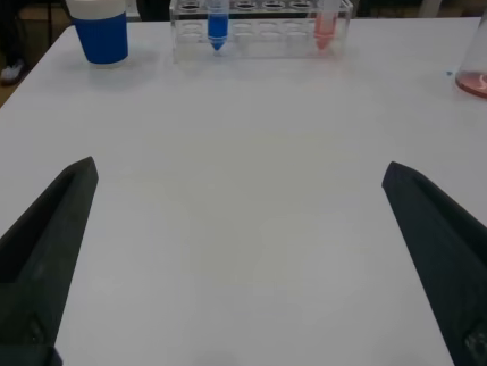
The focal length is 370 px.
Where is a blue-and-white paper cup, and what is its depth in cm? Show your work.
Location: (107, 33)
Opposite edges: (74, 25), (126, 23)
Span in pixels = sqrt((126 - 74)^2 + (25 - 23)^2) = 52 px
Actual span ≈ 6.5 cm
Depth = focal length * actual span / span in pixels = 370 * 6.5 / 52 = 46.2 cm
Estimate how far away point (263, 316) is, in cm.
23.8
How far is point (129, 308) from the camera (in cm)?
24.3
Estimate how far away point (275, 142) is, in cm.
37.2
